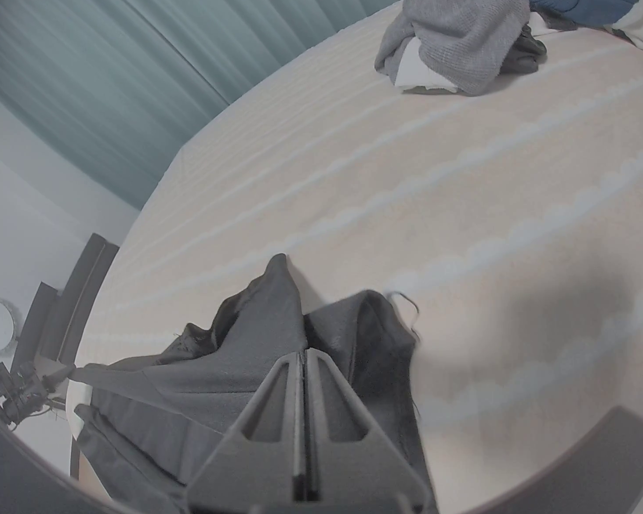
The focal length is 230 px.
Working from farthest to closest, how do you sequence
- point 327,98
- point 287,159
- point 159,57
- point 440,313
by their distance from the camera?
point 159,57 → point 327,98 → point 287,159 → point 440,313

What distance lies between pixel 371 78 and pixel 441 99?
166mm

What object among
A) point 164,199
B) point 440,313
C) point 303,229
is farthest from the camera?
point 164,199

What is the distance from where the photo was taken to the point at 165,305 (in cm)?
29.7

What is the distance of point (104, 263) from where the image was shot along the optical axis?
1566 mm

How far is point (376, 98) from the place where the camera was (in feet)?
0.884

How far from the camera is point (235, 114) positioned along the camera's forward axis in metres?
0.754

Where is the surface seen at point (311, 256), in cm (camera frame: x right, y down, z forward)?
(-0.8, 0.0, 19.8)

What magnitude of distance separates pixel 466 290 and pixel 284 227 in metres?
0.175

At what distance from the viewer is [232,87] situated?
1.091m

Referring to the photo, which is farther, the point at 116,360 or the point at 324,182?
the point at 116,360

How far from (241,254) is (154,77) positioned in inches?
65.10

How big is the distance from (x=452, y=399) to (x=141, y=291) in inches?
20.48

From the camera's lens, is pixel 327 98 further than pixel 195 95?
No

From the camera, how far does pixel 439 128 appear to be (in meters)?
0.189

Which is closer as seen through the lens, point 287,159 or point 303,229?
point 303,229

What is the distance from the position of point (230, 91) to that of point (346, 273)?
4.913 feet

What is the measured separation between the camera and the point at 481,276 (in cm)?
12.3

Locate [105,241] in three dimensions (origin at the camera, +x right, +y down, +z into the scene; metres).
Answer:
(-2.038, -0.103, 1.600)

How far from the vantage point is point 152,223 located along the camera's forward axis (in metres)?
0.603

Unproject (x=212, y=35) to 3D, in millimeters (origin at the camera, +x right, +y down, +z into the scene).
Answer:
(-583, -1224, 827)

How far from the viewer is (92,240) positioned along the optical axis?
147.9cm

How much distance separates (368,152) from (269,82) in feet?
2.793
